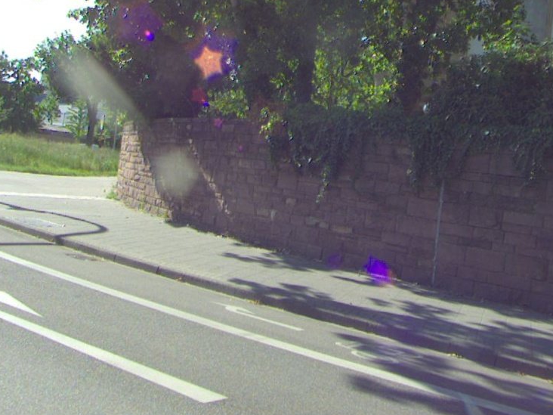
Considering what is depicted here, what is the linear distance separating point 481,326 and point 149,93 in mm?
12321

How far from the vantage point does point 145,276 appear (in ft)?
34.4

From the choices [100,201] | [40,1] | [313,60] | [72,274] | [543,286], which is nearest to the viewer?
[72,274]

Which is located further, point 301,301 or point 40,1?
point 40,1

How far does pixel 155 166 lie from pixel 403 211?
8.76 m

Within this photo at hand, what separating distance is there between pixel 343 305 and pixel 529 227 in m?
3.07

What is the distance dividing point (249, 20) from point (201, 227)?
14.8 feet

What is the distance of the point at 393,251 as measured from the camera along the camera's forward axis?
39.8ft

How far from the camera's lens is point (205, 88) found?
1682cm

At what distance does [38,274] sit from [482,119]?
6.67 m

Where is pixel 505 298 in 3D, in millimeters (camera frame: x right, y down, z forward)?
(3283, 1244, 10826)

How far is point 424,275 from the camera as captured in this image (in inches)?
461

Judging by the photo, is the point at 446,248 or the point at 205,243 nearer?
the point at 446,248

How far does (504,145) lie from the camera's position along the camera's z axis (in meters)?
10.9

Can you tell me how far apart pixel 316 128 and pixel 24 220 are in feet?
19.7

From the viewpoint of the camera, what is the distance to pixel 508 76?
11.3m

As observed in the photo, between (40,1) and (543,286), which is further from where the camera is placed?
(40,1)

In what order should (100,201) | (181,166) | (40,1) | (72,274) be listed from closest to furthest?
(72,274) < (40,1) < (181,166) < (100,201)

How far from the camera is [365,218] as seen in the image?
12.5m

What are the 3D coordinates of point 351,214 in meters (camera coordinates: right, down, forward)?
(1.27, 0.11, 12.75)

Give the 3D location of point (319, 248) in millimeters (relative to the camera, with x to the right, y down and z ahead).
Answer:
(768, 696, 13295)

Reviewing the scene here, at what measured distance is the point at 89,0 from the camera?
17.8 meters

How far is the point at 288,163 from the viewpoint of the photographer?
13755mm
